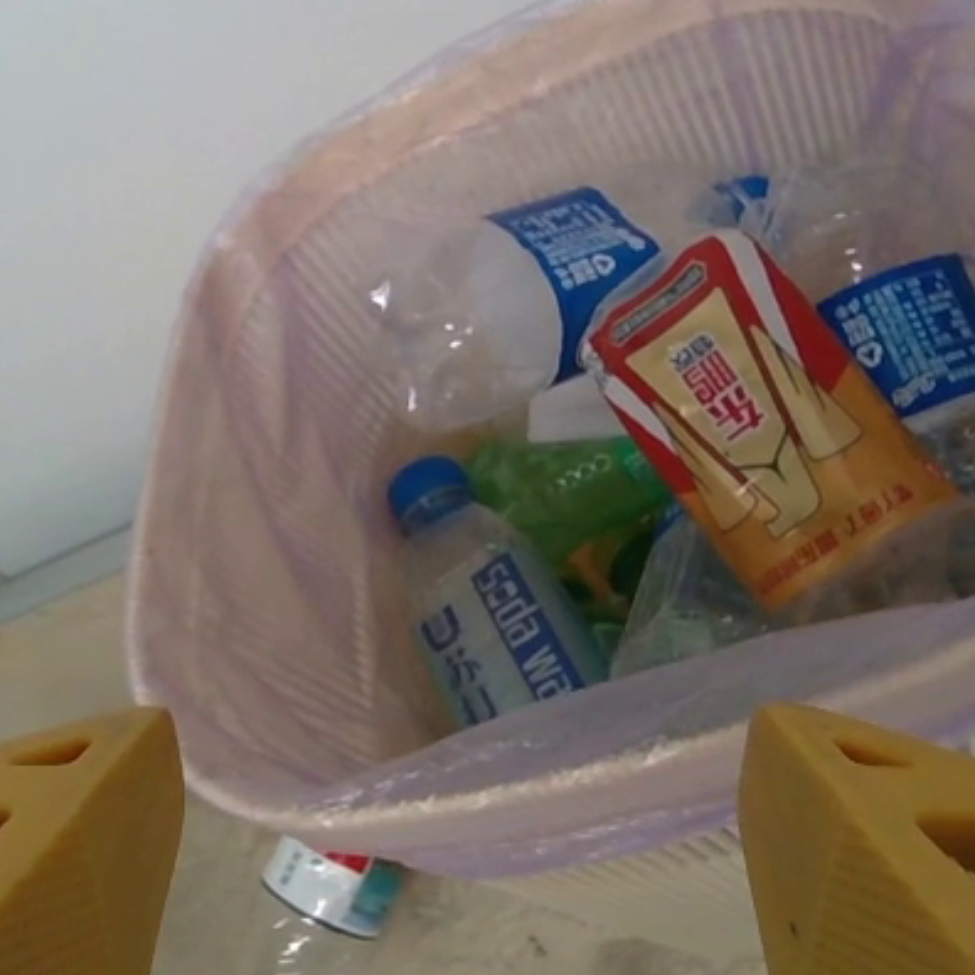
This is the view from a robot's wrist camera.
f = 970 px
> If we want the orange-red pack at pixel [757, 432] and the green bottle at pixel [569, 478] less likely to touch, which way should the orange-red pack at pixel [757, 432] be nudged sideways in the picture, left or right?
Right
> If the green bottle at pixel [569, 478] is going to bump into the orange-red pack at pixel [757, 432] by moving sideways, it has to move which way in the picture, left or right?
Right
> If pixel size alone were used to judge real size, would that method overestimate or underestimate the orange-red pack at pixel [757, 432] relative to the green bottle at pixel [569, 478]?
Overestimate
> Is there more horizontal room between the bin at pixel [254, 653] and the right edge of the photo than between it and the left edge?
Yes
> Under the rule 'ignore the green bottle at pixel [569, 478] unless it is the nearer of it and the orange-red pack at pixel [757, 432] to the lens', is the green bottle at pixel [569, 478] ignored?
Yes
